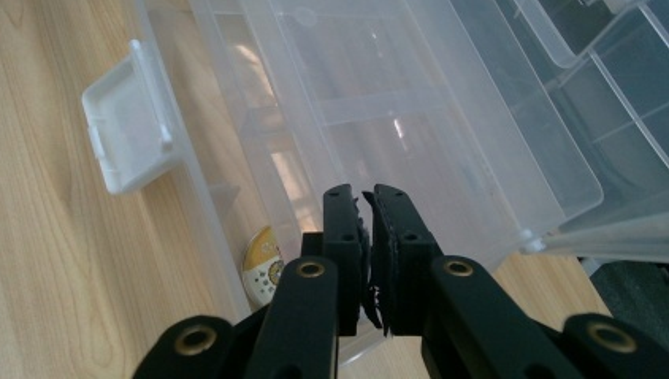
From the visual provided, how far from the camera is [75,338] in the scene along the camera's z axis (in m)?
0.199

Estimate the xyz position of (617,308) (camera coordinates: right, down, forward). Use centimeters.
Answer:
(121.4, 51.0, 147.1)

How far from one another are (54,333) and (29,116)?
145mm

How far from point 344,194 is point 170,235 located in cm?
17.7

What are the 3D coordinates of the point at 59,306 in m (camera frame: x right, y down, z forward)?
(-0.162, 0.069, 0.201)

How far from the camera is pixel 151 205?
0.244 meters

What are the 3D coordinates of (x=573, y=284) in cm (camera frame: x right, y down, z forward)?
(28.7, 11.4, 41.2)

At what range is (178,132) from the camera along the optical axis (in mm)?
169

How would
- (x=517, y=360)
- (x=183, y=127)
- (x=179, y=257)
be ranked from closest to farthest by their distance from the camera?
(x=517, y=360), (x=183, y=127), (x=179, y=257)

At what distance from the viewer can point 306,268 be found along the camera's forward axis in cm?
7.3

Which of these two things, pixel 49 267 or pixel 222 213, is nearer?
pixel 49 267

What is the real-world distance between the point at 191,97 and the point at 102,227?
0.125 metres

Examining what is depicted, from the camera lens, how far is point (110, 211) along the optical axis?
23.1 centimetres

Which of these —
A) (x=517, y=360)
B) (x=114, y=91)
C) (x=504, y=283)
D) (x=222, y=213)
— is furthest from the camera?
(x=504, y=283)

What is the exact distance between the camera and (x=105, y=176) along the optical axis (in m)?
0.189

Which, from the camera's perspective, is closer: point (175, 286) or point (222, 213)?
point (175, 286)

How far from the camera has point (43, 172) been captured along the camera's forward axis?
22.3 cm

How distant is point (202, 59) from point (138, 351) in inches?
9.35

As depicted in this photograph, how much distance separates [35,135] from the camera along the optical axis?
22.9 cm

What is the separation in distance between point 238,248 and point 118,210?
0.085m

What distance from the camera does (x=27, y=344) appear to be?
0.190 meters

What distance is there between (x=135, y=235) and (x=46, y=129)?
0.095m

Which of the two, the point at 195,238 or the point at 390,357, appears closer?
the point at 195,238
